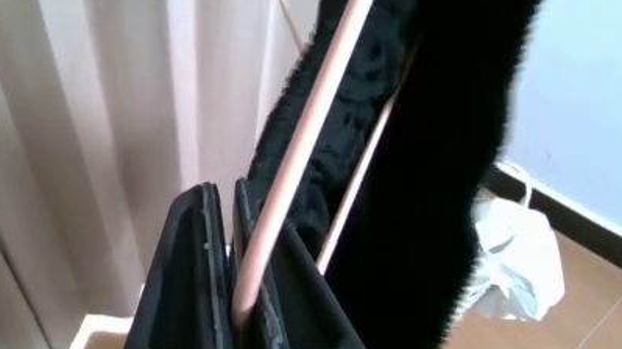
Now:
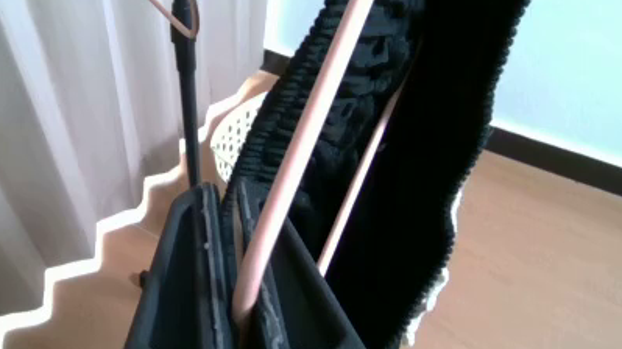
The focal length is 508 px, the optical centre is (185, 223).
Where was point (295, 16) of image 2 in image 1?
hidden
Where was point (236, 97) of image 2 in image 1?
hidden
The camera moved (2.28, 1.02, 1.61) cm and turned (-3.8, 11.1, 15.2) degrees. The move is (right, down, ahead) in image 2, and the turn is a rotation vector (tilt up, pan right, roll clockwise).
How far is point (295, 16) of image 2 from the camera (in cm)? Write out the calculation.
Same point in image 1: hidden, so can't triangulate
Depth by eye ~ 135.7 cm
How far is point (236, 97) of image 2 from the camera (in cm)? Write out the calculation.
Same point in image 1: hidden, so can't triangulate
Depth by eye ~ 147.4 cm
